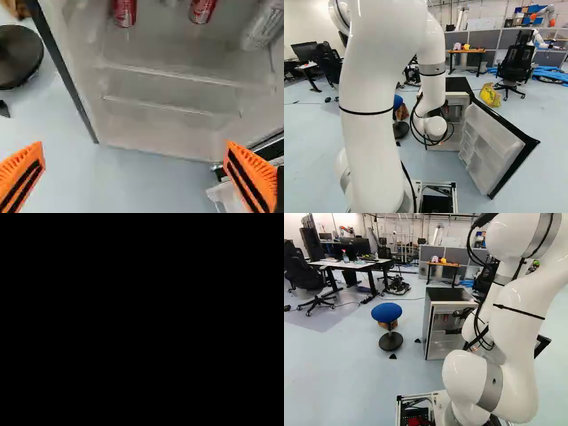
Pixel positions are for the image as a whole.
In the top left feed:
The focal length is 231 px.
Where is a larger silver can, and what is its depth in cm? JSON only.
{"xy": [272, 17], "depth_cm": 43.4}
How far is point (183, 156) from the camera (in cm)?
78.9
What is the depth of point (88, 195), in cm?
73.5
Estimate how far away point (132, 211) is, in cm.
71.6
